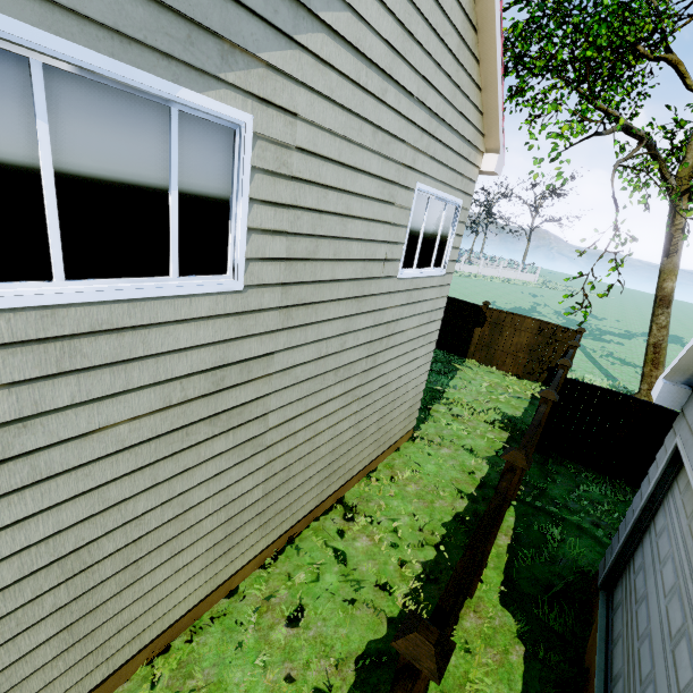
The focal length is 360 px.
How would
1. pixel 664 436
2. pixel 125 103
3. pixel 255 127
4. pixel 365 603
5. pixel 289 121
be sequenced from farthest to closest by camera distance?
1. pixel 664 436
2. pixel 365 603
3. pixel 289 121
4. pixel 255 127
5. pixel 125 103

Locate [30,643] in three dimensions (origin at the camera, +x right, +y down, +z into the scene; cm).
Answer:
(-243, 228, 276)

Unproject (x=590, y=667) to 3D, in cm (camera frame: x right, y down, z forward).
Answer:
(292, 384, 435)

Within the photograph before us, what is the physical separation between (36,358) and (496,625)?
19.8 ft

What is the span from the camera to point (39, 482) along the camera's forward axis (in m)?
2.46

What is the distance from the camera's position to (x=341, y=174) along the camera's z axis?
12.9 ft

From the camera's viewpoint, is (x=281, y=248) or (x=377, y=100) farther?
(x=377, y=100)

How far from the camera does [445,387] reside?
1229cm

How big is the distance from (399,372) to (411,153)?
376cm

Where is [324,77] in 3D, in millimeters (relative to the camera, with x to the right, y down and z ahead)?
(-198, -2461, 3329)

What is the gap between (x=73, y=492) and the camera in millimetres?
2662

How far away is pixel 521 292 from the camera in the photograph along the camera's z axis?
1724 inches

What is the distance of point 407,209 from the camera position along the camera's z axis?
531 cm

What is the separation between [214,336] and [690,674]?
14.9 feet

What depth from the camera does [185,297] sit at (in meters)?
2.90

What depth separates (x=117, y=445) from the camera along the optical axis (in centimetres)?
282

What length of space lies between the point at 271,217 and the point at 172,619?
4.44 m

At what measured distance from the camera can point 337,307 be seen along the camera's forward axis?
465cm

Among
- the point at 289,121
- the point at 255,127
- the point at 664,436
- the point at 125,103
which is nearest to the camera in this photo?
the point at 125,103

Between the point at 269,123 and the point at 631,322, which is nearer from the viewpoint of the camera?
the point at 269,123

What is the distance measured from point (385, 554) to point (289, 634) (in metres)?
1.85

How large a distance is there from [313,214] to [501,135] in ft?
16.1
